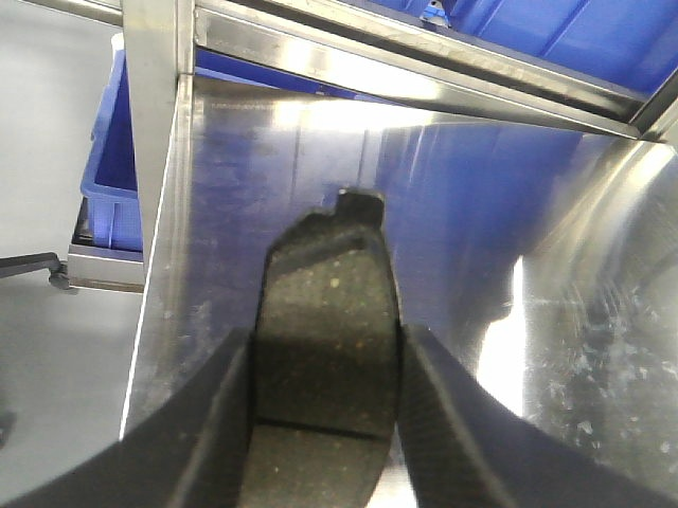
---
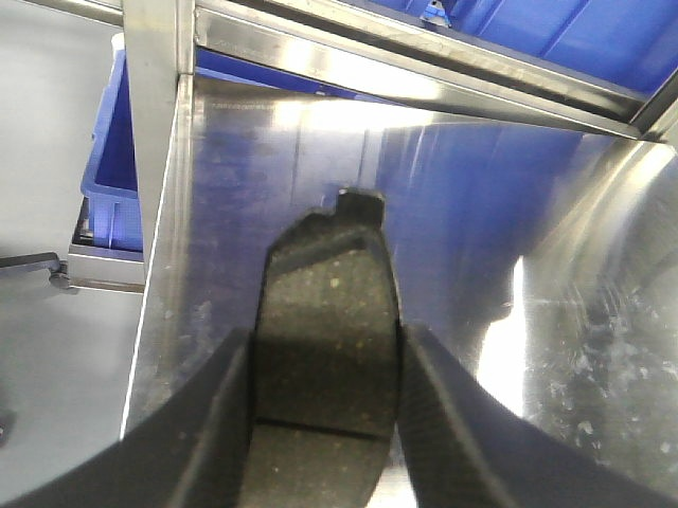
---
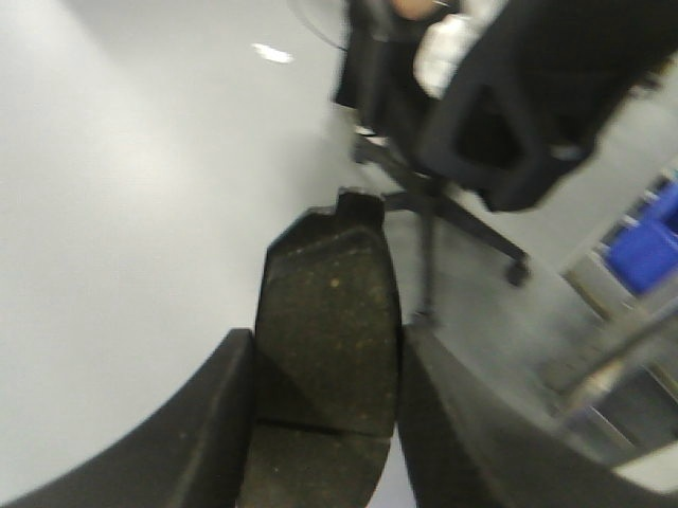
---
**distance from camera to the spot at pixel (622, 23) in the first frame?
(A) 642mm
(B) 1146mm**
A

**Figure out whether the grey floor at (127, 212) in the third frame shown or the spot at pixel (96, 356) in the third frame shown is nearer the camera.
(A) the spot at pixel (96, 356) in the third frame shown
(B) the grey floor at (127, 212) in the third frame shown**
A

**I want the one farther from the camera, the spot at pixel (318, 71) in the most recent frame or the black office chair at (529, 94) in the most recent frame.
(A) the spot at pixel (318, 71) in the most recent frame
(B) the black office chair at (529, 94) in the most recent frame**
A

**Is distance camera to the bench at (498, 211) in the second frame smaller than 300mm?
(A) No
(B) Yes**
A

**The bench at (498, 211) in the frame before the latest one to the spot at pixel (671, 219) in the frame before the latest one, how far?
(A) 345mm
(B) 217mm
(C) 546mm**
B

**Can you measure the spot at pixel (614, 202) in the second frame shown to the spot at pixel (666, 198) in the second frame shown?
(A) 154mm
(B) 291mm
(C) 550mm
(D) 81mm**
D

